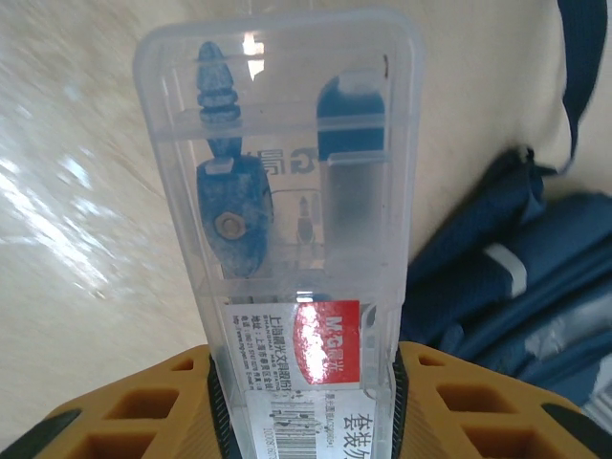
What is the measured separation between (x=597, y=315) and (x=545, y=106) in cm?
18.5

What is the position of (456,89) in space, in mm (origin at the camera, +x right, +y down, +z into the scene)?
(79, -71, 190)

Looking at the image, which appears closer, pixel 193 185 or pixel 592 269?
pixel 193 185

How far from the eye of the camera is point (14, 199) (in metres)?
0.139

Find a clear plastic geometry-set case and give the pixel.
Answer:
(287, 192)

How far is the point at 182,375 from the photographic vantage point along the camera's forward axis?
75 mm

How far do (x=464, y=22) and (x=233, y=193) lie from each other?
0.534 feet

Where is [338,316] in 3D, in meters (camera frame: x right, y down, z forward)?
(0.007, 0.017, 0.071)

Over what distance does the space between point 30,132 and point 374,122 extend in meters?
0.128

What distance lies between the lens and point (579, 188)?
29.1 centimetres

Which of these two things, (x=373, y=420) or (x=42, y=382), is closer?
(x=373, y=420)

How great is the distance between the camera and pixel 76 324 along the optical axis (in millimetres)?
182

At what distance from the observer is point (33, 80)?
0.121m

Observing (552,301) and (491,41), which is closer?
(491,41)

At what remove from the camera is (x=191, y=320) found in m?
0.210

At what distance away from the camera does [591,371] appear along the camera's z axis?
0.363 m

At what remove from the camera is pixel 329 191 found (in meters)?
0.063

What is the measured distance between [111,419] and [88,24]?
0.118 meters
